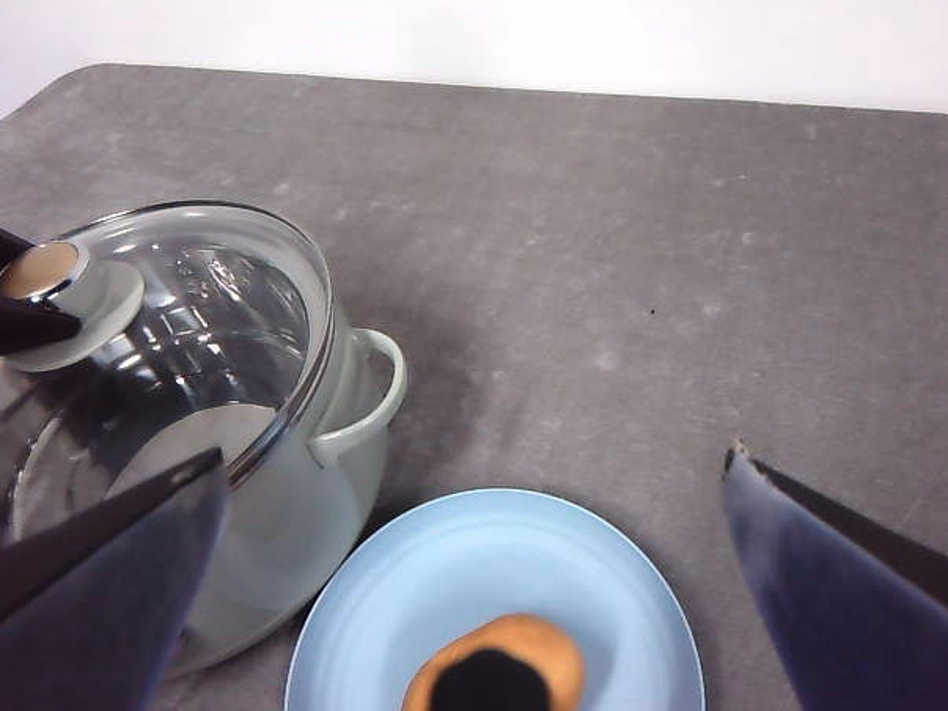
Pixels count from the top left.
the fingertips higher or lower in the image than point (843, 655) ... higher
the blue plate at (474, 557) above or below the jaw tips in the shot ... below
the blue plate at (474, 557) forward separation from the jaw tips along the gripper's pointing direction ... 8 inches
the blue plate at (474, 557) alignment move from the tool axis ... left 0 inches, down 8 inches
